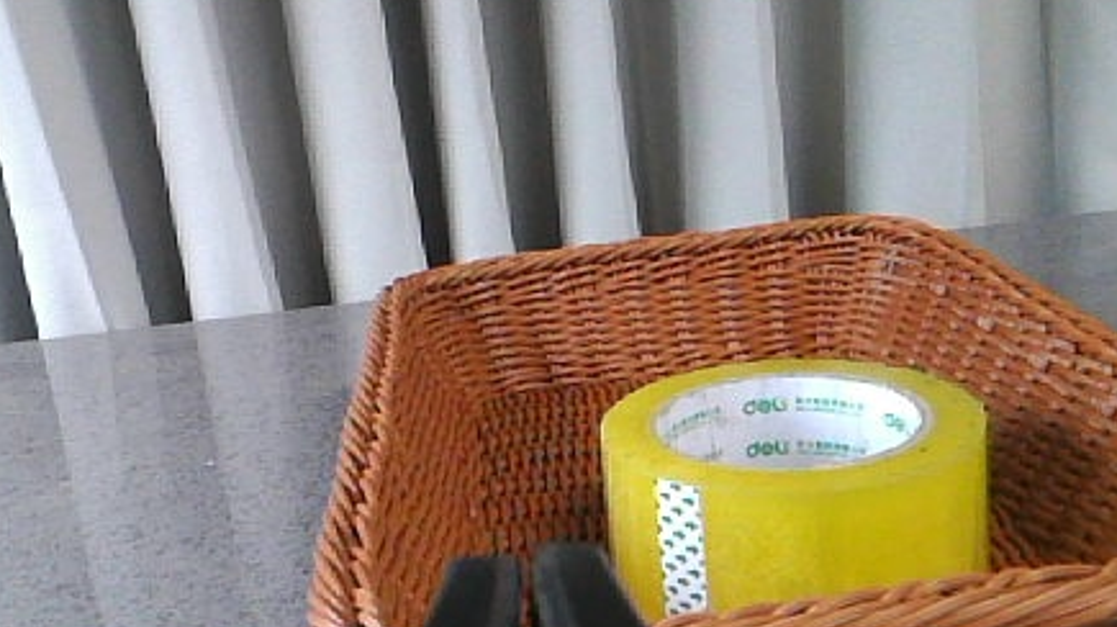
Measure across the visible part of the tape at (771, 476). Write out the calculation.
Actual size ≈ 10.2 cm
Opposite edges: (607, 502), (984, 455)
Apparent size = √((984 − 607)² + (502 − 455)²) = 380 px
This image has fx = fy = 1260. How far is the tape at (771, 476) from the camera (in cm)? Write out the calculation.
Distance from the camera = focal length × actual size ÷ apparent size = 1260 × 10.2 ÷ 380 = 33.8 cm
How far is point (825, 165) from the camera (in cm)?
81.3
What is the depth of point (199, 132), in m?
0.741
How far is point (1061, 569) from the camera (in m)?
0.256
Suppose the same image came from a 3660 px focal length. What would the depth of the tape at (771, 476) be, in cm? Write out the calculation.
Distance from the camera = focal length × actual size ÷ apparent size = 3660 × 10.2 ÷ 380 = 98.2 cm
